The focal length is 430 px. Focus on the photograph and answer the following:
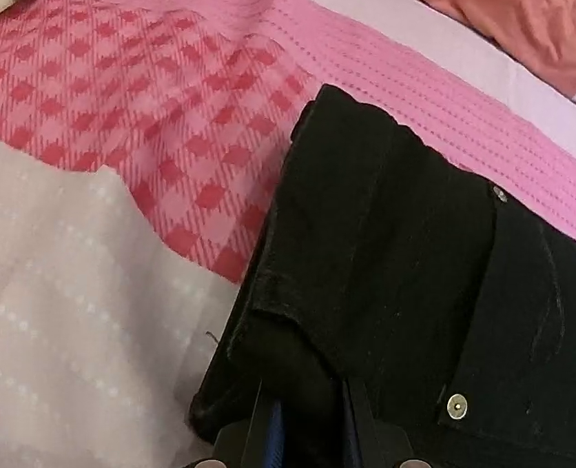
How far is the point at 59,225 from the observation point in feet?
0.483

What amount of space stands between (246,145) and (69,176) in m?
0.089

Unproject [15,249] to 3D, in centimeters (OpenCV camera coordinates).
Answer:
(-11.8, 0.4, 15.6)

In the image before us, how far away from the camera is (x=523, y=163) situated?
0.980ft

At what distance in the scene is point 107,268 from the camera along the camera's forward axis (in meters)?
0.147

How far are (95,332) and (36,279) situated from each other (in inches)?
1.19

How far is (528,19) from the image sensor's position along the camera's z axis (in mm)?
398

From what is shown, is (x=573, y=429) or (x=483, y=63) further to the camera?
(x=483, y=63)

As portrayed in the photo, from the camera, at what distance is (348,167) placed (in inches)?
6.31

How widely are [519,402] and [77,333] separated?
0.175 metres

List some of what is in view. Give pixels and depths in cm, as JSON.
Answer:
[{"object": "silver rivet", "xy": [456, 408], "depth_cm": 13.8}]

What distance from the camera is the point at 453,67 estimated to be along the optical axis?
1.168 ft

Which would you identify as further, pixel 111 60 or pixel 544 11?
pixel 544 11

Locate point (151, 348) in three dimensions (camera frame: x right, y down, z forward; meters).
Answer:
(-0.050, 0.041, 0.145)

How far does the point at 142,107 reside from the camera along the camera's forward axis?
0.640 ft

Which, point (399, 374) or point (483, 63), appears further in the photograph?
point (483, 63)

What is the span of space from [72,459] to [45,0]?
32.0 centimetres

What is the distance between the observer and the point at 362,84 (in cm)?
29.0
